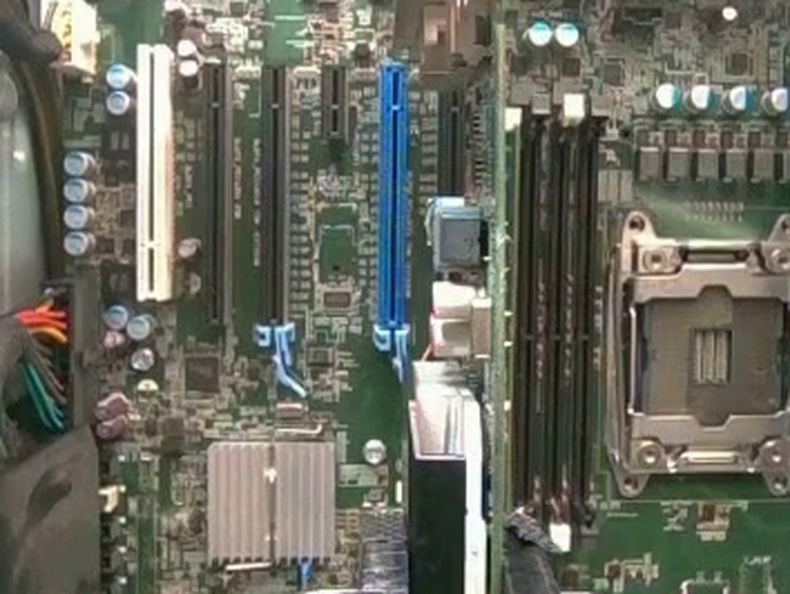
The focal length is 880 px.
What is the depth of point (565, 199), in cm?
31.2
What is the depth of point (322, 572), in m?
0.317
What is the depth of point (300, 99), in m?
0.309
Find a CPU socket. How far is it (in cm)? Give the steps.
Position in the image: (710, 340)
Endpoints: (707, 471), (710, 241)
Size in the image = sqrt((710 - 707)^2 + (471 - 241)^2) = 230 px
Real size: about 8.3 cm
Depth = focal length * real size / size in the image = 880 * 8.3 / 230 = 31.8 cm
